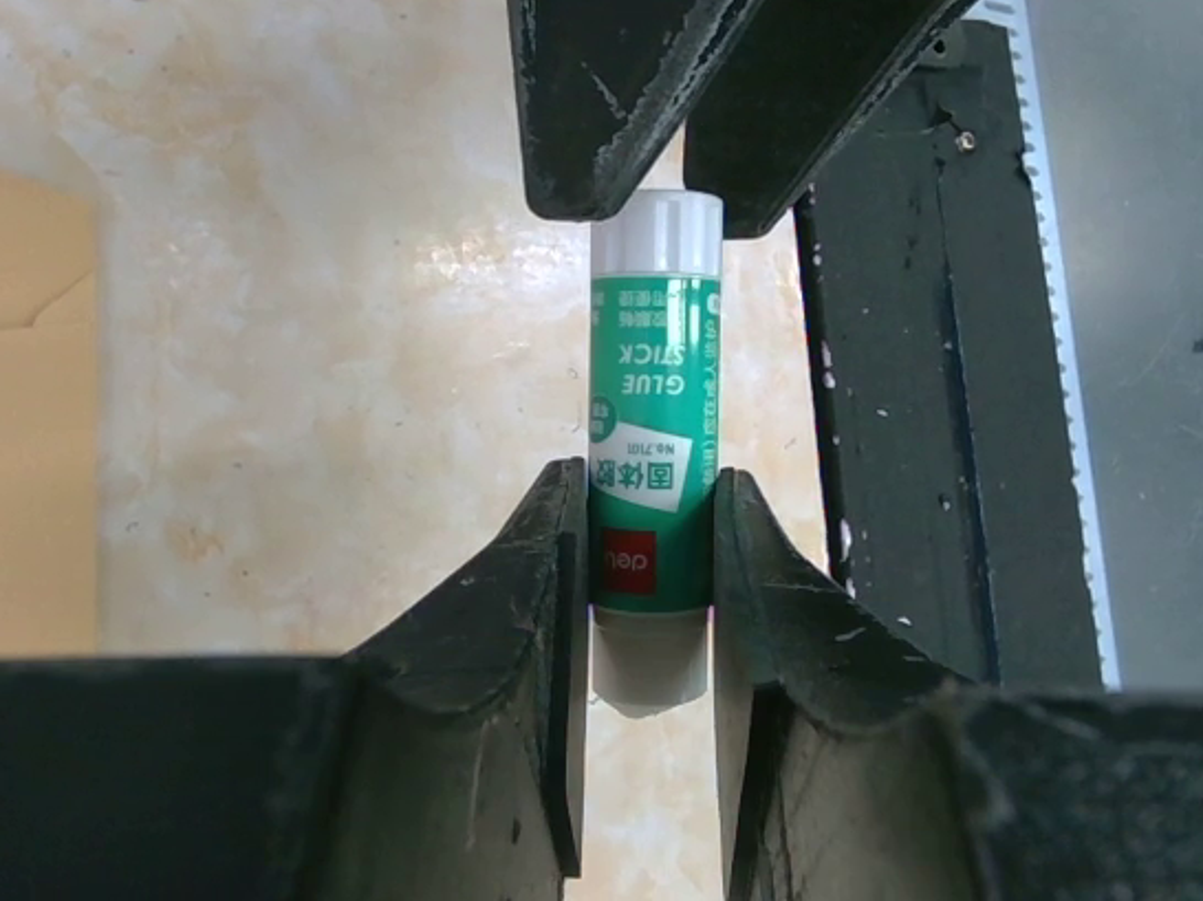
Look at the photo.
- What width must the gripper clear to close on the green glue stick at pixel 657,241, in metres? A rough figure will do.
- 0.02 metres.
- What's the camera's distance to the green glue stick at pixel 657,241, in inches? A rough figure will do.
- 5 inches.
